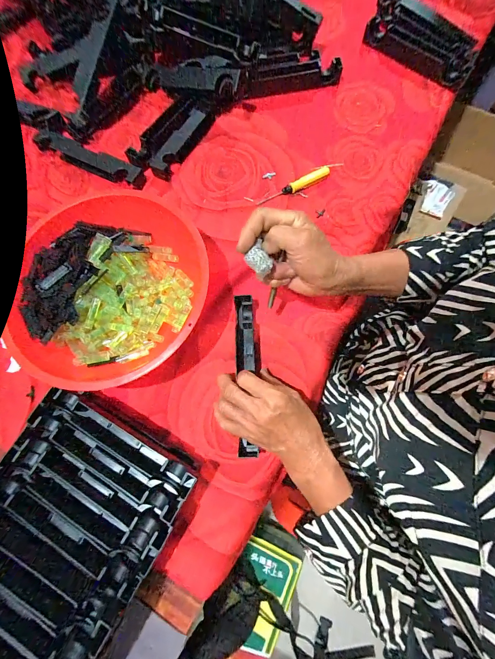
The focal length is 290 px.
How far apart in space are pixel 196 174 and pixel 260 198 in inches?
4.51

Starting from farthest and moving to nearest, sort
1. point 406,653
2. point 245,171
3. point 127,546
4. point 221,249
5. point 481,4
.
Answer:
point 481,4 > point 245,171 > point 221,249 > point 127,546 > point 406,653

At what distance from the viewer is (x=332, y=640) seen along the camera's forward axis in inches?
28.99

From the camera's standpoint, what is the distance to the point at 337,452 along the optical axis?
0.378 m

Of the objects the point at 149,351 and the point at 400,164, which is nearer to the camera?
the point at 149,351

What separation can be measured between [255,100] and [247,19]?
154 millimetres

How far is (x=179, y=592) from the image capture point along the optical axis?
12.45 inches

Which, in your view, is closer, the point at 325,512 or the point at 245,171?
the point at 325,512

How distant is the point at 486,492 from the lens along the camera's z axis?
163 mm

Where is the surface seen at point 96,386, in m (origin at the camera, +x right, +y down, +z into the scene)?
(-0.161, 0.061, 0.306)

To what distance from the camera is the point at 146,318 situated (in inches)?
14.90

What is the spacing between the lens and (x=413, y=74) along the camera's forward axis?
1.683 ft

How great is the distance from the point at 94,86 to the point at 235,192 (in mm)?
333

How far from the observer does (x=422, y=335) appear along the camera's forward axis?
266 mm

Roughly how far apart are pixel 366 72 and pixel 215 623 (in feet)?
3.839

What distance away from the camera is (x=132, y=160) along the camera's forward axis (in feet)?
1.472

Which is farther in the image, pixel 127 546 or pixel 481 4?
pixel 481 4

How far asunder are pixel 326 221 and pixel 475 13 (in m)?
0.545

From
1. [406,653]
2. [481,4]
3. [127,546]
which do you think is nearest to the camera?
[406,653]

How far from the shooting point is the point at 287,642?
734 millimetres

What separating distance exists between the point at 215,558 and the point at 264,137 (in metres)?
0.613

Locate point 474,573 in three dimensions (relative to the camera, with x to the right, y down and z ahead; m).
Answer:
(0.128, 0.138, 0.162)

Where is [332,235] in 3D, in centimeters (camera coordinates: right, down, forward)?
(12.7, -14.0, 42.5)
